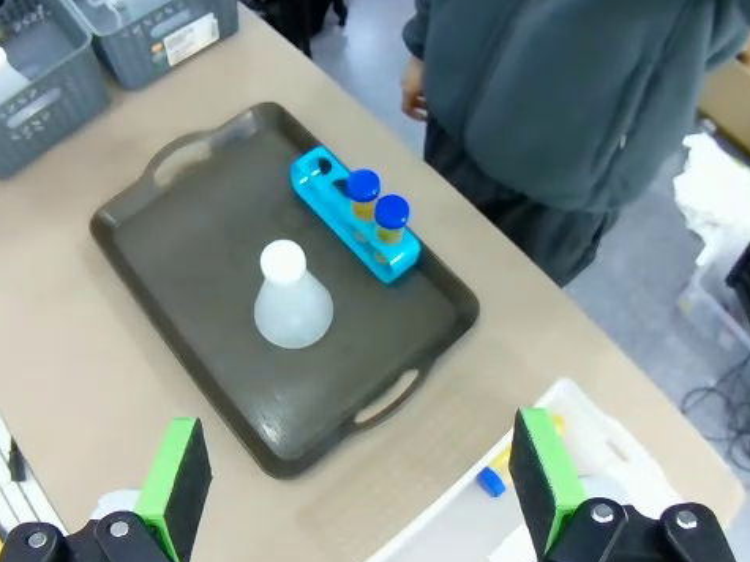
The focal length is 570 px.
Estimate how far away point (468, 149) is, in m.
0.726
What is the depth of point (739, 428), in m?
1.426
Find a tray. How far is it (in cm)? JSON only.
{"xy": [183, 236], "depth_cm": 65.8}
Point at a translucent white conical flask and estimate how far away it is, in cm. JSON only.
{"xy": [292, 311], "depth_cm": 54.8}
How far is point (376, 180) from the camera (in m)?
0.559
